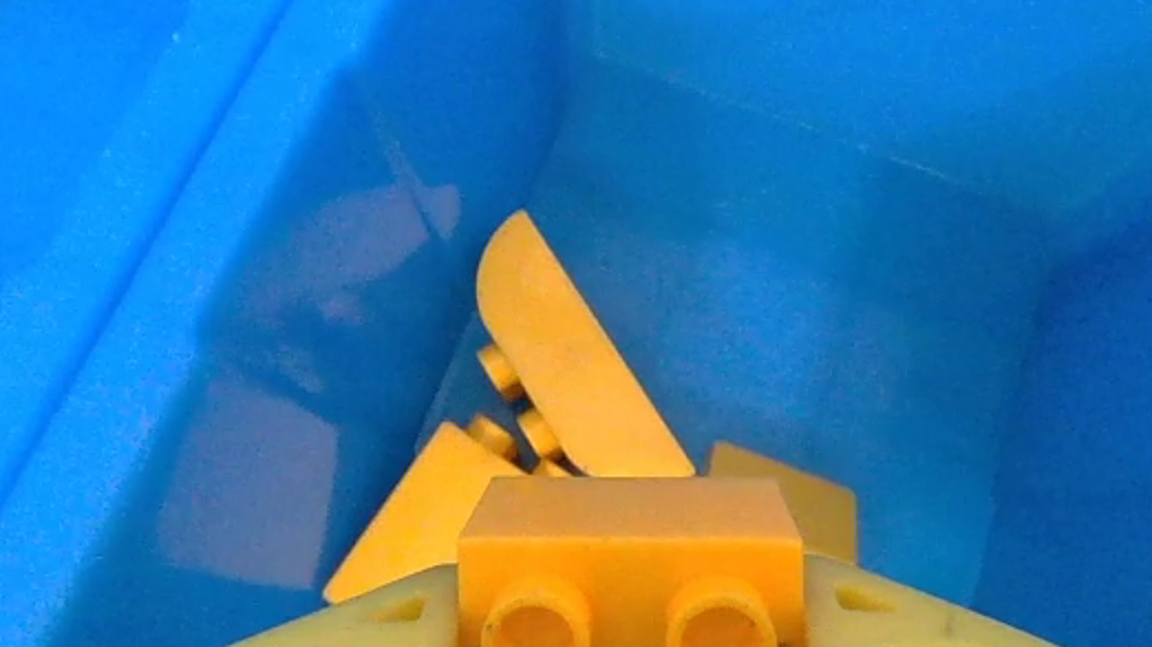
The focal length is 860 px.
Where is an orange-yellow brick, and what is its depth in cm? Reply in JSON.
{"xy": [632, 623], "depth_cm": 7.9}
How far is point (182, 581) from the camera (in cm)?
10.6
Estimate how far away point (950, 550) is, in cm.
19.0
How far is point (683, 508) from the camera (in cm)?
8.7
